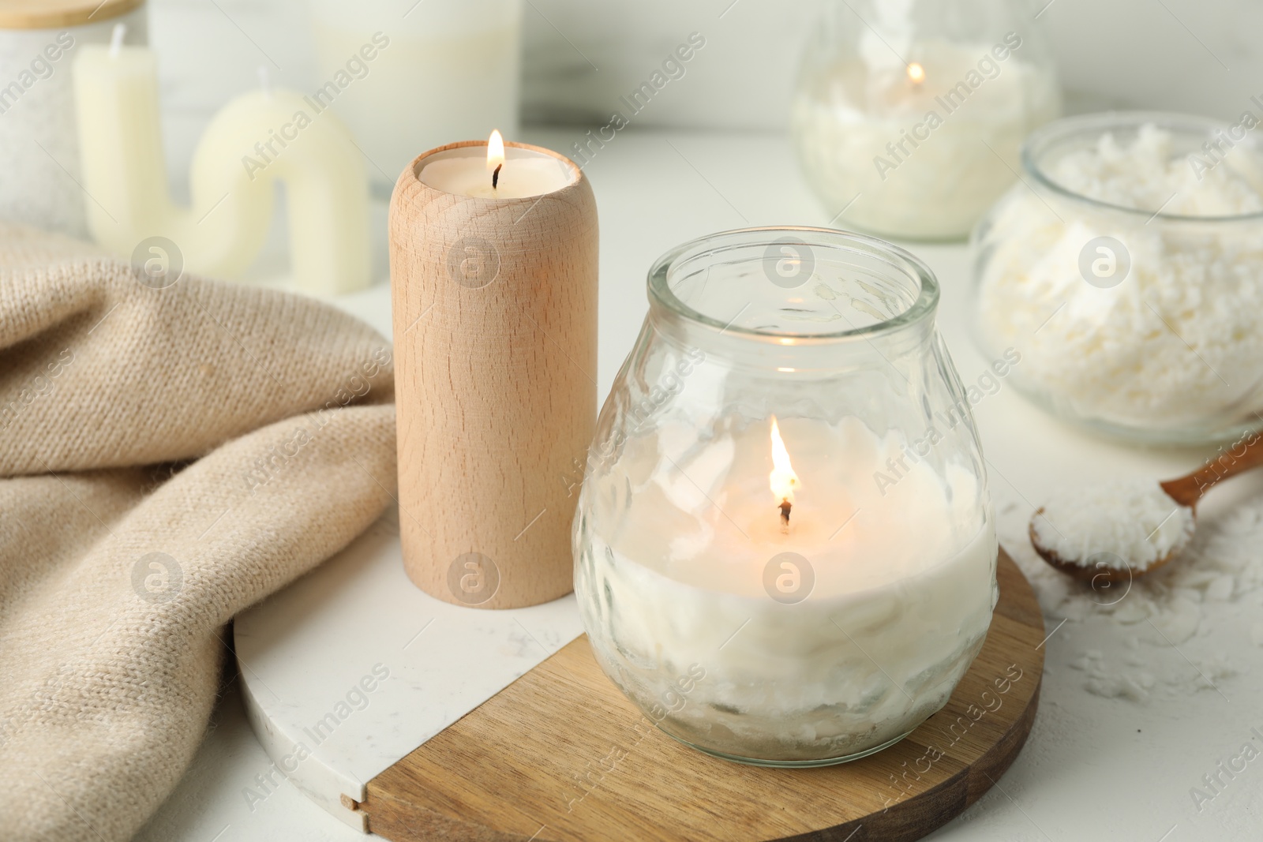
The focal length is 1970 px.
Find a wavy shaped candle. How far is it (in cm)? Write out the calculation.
Position in the image: (221, 176)
Endpoints: (80, 120), (368, 233)
Apparent span = √((368 - 80)² + (233 - 120)²) = 309 px
Physical span ≈ 10.4 cm
Depth = focal length · physical span / apparent span = 1970 · 10.4 / 309 = 66.3 cm
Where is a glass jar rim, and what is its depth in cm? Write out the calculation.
Position in the image: (799, 230)
Endpoints: (650, 275), (938, 286)
Apparent span = √((938 - 650)² + (286 - 275)²) = 288 px
Physical span ≈ 6.4 cm
Depth = focal length · physical span / apparent span = 1970 · 6.4 / 288 = 43.8 cm
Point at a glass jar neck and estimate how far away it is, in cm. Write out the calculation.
Position in the image: (795, 298)
Endpoints: (650, 293), (936, 303)
Apparent span = √((936 - 650)² + (303 - 293)²) = 286 px
Physical span ≈ 6.6 cm
Depth = focal length · physical span / apparent span = 1970 · 6.6 / 286 = 45.5 cm
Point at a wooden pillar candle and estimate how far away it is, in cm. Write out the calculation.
Position in the image: (492, 368)
Endpoints: (489, 608), (496, 134)
Apparent span = √((496 - 489)² + (608 - 134)²) = 474 px
Physical span ≈ 11.5 cm
Depth = focal length · physical span / apparent span = 1970 · 11.5 / 474 = 47.8 cm
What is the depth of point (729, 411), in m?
0.437
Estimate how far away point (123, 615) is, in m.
0.459
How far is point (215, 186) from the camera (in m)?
0.658
